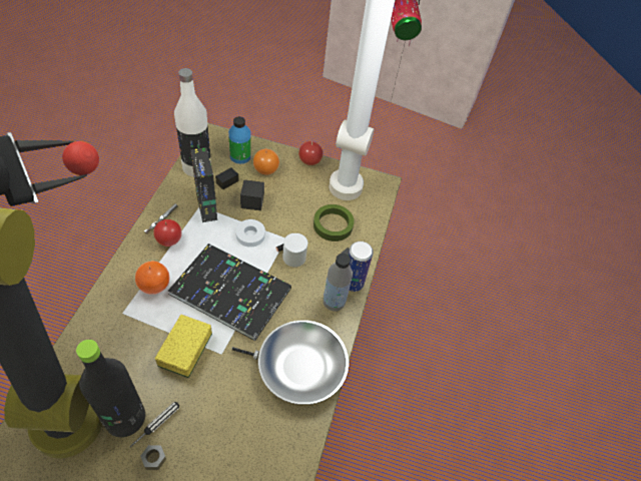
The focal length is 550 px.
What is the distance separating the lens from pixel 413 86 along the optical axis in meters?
2.79

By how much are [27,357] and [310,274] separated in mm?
647

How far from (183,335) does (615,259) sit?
2.04m

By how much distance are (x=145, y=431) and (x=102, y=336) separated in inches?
9.39

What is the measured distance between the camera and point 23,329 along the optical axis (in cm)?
78.3

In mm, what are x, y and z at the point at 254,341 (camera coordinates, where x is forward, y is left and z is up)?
(1199, 142, -218)

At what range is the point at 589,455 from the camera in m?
1.88

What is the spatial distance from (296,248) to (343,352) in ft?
0.88

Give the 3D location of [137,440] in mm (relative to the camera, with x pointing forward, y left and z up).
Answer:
(1046, 343, -375)

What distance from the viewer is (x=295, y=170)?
4.966 ft

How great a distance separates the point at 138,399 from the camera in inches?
40.20

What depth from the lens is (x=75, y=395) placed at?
0.94 meters

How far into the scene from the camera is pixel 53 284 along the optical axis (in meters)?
2.09

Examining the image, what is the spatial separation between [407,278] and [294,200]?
3.101 feet

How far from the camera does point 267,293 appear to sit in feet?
4.11

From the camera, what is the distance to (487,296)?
223.6 cm

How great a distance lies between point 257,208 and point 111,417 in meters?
0.62

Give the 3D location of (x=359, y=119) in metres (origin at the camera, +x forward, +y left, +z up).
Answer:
(1.263, -0.089, 0.277)
